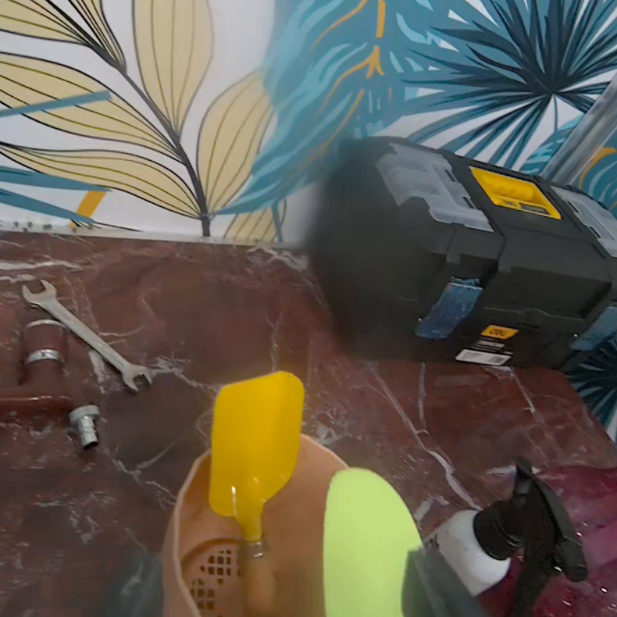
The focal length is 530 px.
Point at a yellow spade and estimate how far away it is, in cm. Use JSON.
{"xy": [258, 408], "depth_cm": 33.1}
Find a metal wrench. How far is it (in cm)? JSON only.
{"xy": [133, 372], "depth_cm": 48.1}
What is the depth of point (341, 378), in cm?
58.6
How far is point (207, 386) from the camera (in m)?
0.510
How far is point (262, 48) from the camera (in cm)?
54.7
